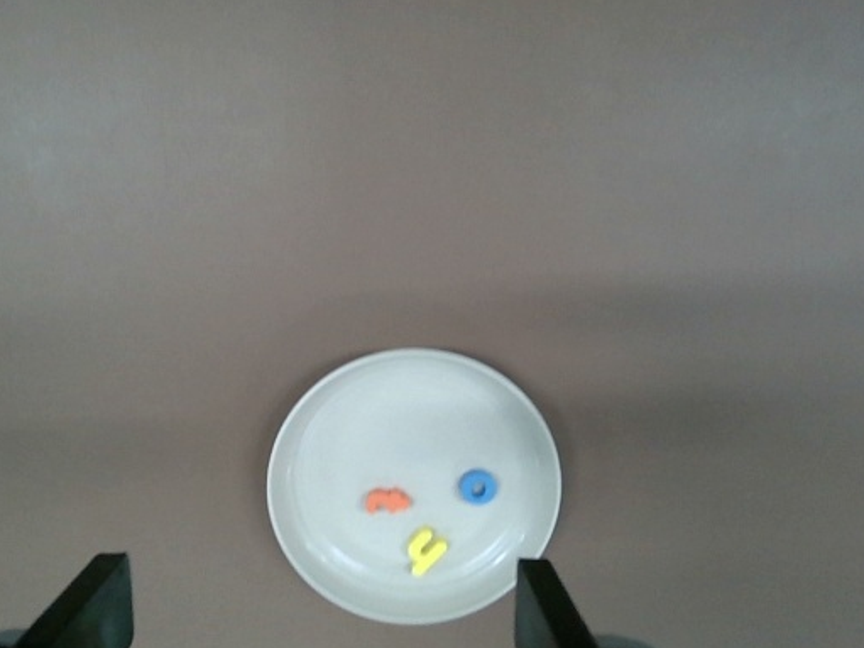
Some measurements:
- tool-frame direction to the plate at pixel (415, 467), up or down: Down.
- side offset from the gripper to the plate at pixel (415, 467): Right by 4.3 cm.
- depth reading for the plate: 45.9 cm.
